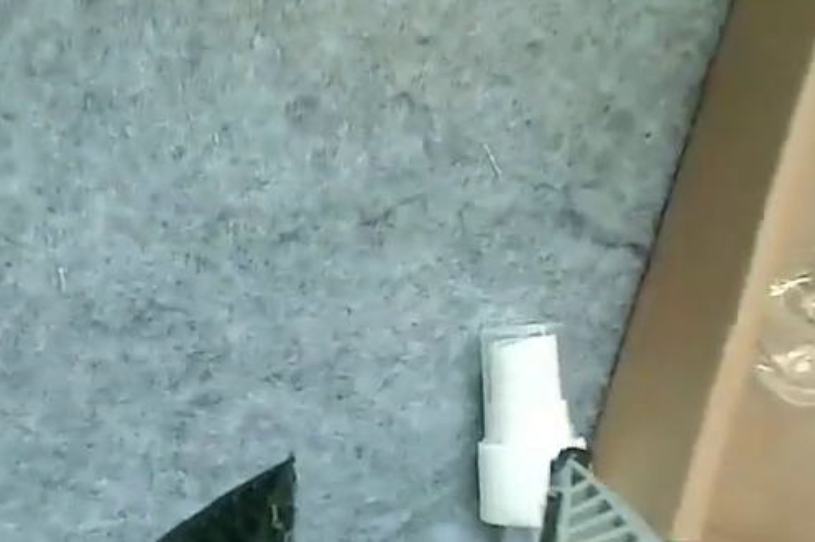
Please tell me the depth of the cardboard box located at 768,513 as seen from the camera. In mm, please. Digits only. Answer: 169
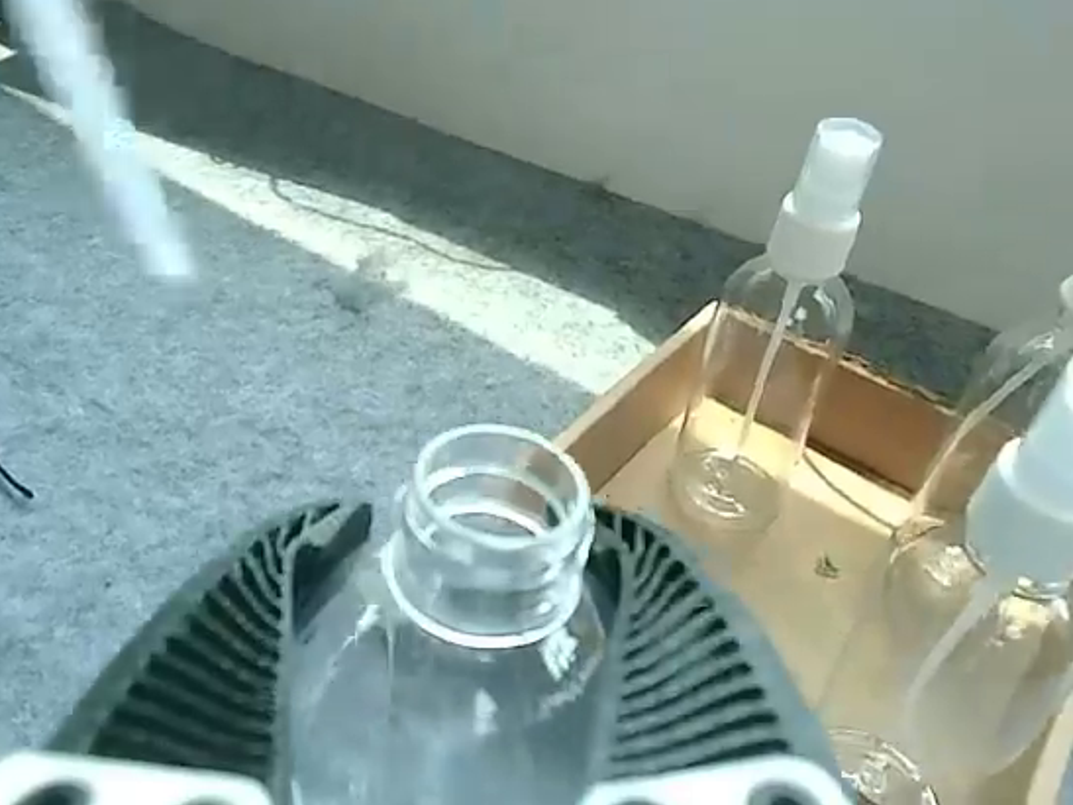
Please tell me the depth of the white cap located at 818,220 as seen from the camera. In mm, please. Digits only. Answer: 245
